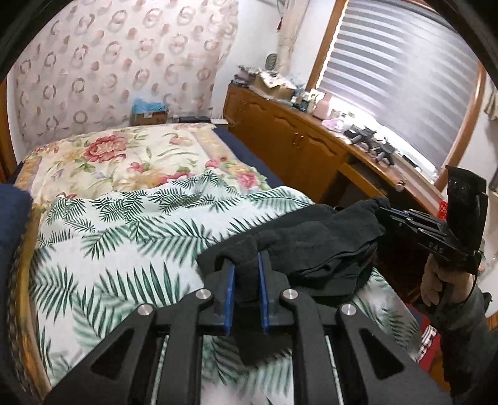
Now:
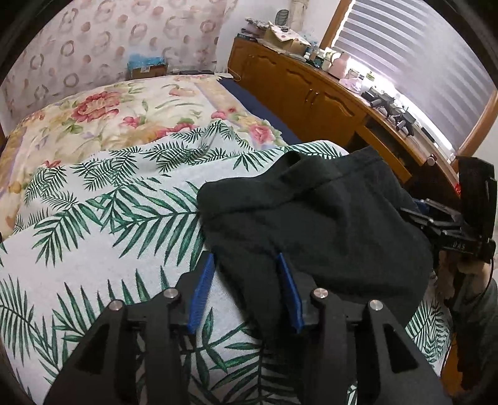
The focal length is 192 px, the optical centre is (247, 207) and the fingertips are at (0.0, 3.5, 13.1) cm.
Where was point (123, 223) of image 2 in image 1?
[143, 239]
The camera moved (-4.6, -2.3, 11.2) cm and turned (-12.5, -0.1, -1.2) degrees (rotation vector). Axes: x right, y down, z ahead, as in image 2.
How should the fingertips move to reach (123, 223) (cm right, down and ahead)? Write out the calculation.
Match in image 1: (143, 239)
Lens distortion: too large to triangulate
Estimated depth ≈ 12.5 cm
Right of the camera ≈ -9.6 cm
Down from the camera ≈ 1.3 cm
Offset = (right, down, depth) − fingertips = (-9.6, 1.3, 12.5) − (0.0, 3.5, 13.1) = (-9.6, -2.2, -0.6) cm
Between the fingers? no
